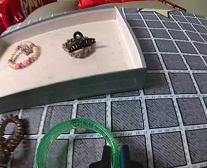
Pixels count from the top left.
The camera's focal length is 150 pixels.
1. Give me the direct distance from the spot at pixel [25, 151] to the spot at pixel [45, 157]. Report lengths in centimetres.
Somewhere around 3.9 centimeters.
2. Give me the direct distance from the spot at pixel [86, 110] to the spot at pixel [165, 54]. Report lengths in centimetres.
Somewhere around 15.0 centimeters.
3. Give me the direct distance from the spot at pixel [187, 156] to the spot at pixel [63, 57]. Report lengths in centimetres.
Somewhere around 21.9 centimeters.
4. The spot at pixel [45, 157] is how far from the camera in centimetres?
Estimated at 12.3 centimeters.
5. In this photo, does the spot at pixel [86, 110] lie less than 8 centimeters from the point the shot was taken from? Write 1 for yes and 0 for no.
0
6. Does the spot at pixel [165, 54] fall at a range of less than 9 centimeters from the camera? Write 1 for yes and 0 for no.
0
7. How far from the camera would you say the spot at pixel [180, 23] is in centimetres?
Roughly 30.0 centimeters.
